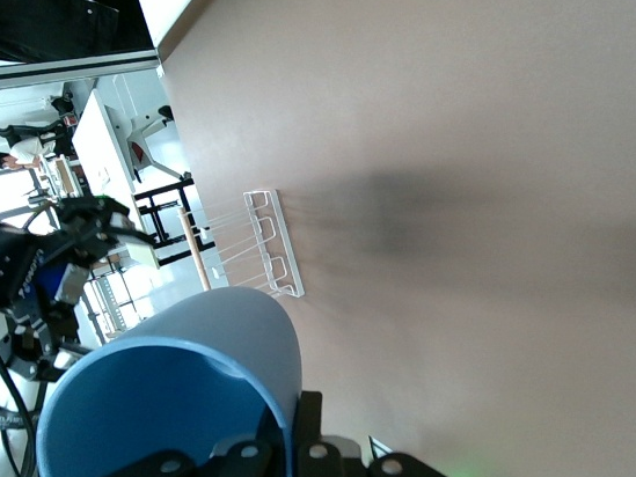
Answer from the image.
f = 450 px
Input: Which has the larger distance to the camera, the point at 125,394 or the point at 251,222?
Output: The point at 251,222
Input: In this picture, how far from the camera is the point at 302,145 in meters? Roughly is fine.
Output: Approx. 0.76 meters
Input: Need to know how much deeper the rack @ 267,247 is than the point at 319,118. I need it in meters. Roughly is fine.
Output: Approx. 0.32 meters
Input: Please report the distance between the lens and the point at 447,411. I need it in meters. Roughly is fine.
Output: Approx. 0.66 meters
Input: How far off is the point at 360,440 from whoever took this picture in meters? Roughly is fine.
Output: Approx. 0.95 meters
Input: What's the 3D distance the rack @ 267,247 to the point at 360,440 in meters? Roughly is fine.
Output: Approx. 0.47 meters
